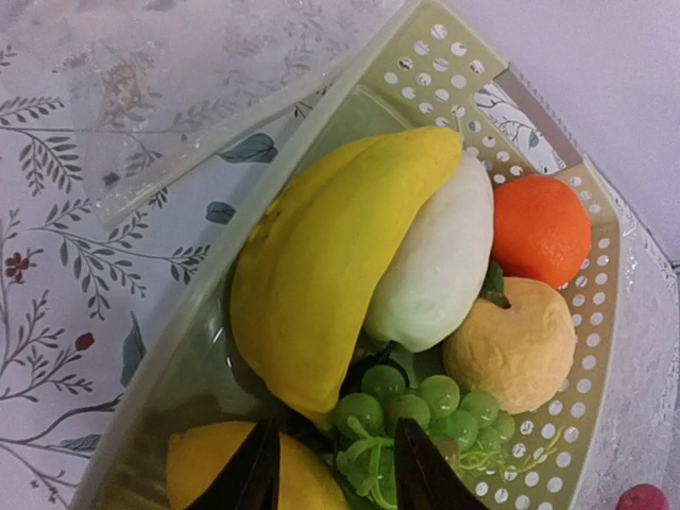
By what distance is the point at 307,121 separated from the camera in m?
0.102

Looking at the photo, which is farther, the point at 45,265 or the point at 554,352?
the point at 554,352

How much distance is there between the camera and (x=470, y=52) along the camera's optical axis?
0.564 feet

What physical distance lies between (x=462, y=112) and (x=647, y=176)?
17.51 inches

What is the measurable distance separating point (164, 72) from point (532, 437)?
0.296 meters

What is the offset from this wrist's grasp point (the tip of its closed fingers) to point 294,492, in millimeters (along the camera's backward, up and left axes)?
(-7, -28, 14)

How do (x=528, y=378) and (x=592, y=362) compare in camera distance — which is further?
(x=592, y=362)

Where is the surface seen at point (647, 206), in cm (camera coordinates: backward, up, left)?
(-46.2, 7.5, -53.5)

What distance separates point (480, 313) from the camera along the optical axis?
0.547 ft

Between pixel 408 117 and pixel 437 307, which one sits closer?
pixel 437 307

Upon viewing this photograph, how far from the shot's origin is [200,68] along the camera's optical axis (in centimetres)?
17.6

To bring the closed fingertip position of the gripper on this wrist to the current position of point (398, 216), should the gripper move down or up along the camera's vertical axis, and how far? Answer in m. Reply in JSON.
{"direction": "up", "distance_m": 0.064}

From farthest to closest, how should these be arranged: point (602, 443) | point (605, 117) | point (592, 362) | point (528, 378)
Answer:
point (605, 117) > point (602, 443) > point (592, 362) > point (528, 378)

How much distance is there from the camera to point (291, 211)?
0.140 meters

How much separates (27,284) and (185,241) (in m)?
0.080

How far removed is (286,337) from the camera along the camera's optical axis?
111mm

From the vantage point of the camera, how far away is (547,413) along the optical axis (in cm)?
17.6

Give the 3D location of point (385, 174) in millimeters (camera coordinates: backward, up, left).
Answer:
(-125, 27, -17)

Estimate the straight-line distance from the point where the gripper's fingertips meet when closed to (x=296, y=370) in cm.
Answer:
2.6

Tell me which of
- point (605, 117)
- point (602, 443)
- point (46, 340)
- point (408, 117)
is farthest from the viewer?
point (605, 117)

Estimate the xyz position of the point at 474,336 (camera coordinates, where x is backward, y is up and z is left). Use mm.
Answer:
(-164, -42, -67)

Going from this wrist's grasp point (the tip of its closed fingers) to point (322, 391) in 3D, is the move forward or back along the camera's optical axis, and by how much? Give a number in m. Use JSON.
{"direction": "forward", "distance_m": 0.020}

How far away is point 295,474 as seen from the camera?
10.7 cm

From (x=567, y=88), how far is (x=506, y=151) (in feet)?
0.740

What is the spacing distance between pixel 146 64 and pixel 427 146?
15.4 centimetres

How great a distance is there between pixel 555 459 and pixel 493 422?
55mm

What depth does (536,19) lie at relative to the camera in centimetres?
26.6
